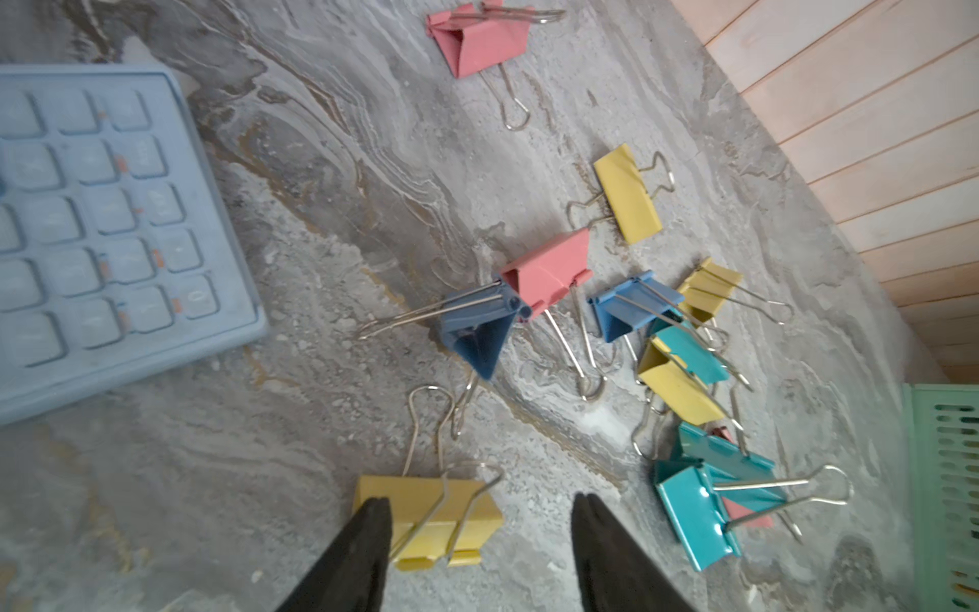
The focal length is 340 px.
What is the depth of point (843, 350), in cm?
34.1
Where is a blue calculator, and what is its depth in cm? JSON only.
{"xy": [105, 239], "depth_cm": 8.8}
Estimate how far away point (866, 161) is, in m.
0.360
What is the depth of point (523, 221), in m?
0.173
